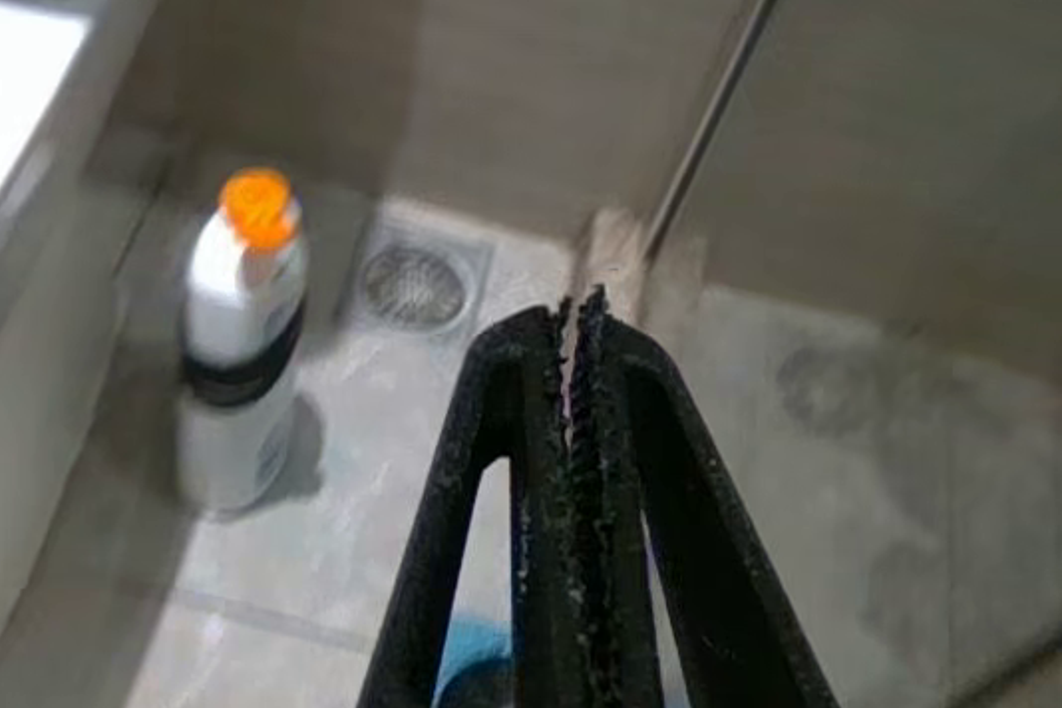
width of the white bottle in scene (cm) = 6.3
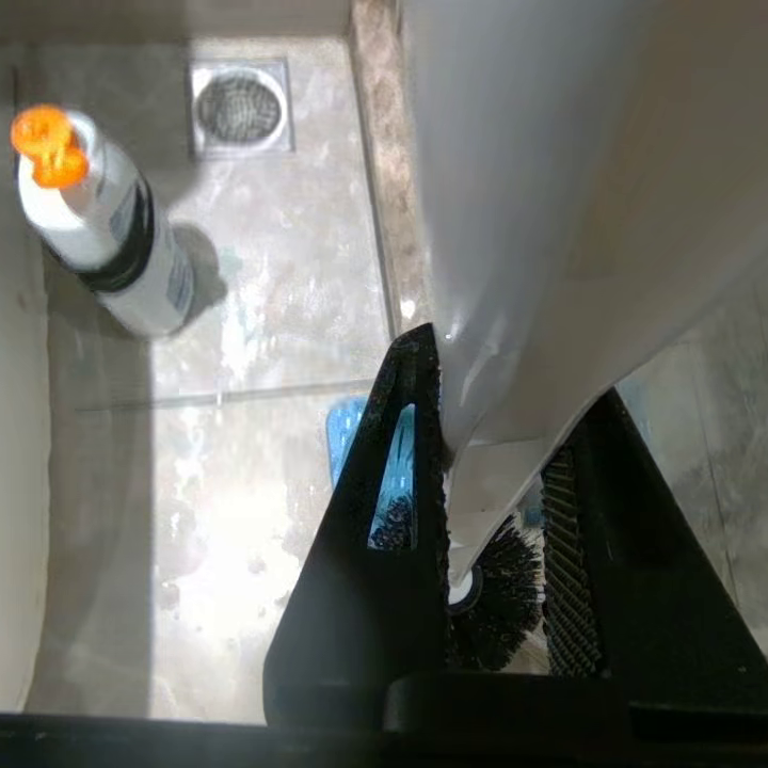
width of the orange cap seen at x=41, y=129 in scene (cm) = 2.8
